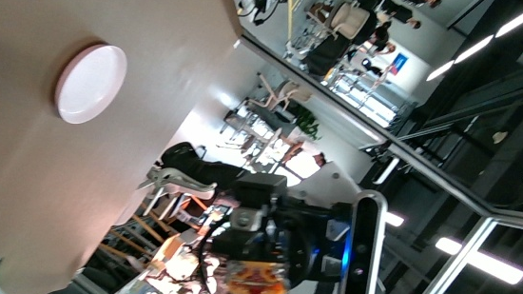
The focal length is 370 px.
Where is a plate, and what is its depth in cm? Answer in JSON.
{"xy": [91, 79], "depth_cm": 75.9}
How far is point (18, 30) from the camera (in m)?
0.541
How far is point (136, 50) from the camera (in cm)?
85.3
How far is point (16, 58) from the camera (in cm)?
57.0
